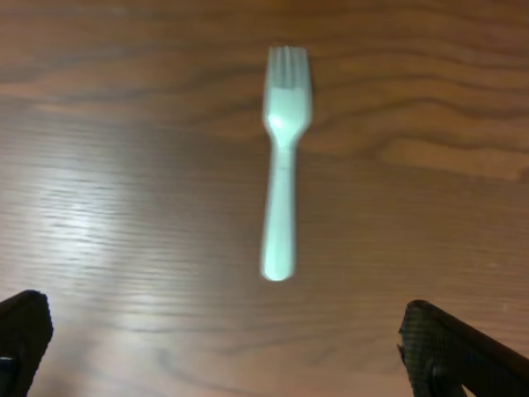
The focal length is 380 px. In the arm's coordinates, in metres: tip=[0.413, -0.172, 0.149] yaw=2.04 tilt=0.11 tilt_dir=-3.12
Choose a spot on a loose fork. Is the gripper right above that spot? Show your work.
Loose fork: pixel (281, 154)
Where the gripper would land: (211, 161)
Gap right in the image ≈ 0.045 m
Gap up in the image ≈ 0.007 m
Image right, in the arm's axes = (cos(yaw), sin(yaw)) = (cos(2.04), sin(2.04)) = (-0.452, 0.892)
Image up, in the arm's axes = (-sin(yaw), cos(yaw)) = (-0.892, -0.452)
Move = gap right × image right + gap up × image up = 0.045 × (-0.452, 0.892) + 0.007 × (-0.892, -0.452) = (-0.027, 0.037) m
Target = tip + move = (0.413, -0.172) + (-0.027, 0.037) = (0.386, -0.135) m
Length of the move = √((-0.027)² + 0.037²) = 0.046 m
Lined up (within 0.02 m)? 0.046 ≥ 0.02, so no
